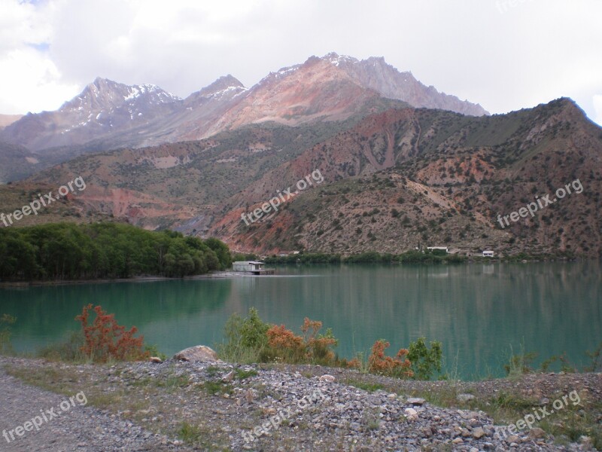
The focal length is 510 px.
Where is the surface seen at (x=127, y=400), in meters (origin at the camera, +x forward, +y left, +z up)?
(7.73, 2.61, -2.62)

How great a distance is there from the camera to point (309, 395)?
766cm

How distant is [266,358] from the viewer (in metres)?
11.6

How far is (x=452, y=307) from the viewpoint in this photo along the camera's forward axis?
35.0 metres

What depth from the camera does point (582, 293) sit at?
41594mm

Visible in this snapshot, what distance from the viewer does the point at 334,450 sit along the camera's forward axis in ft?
19.9

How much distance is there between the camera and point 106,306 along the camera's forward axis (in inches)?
1539

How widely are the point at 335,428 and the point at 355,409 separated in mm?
595

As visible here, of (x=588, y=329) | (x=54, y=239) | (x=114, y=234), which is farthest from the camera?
(x=114, y=234)

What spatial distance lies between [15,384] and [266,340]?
5.91 meters

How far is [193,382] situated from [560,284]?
4797 centimetres

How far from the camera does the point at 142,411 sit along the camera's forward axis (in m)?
7.16

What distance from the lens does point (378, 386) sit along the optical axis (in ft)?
28.6

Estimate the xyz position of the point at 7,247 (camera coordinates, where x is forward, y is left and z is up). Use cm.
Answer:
(4931, 2822, -206)

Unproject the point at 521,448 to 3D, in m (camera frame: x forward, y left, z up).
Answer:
(6.12, -2.62, -2.65)

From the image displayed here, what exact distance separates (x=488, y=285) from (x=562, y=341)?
25913mm

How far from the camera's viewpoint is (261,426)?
6.73m

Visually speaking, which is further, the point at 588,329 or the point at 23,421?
the point at 588,329

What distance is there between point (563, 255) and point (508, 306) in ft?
164

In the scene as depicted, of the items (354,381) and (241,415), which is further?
(354,381)

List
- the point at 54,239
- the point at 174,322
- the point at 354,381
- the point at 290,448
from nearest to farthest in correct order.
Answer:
1. the point at 290,448
2. the point at 354,381
3. the point at 174,322
4. the point at 54,239

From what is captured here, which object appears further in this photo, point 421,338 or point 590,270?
point 590,270

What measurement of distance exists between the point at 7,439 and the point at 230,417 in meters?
2.80
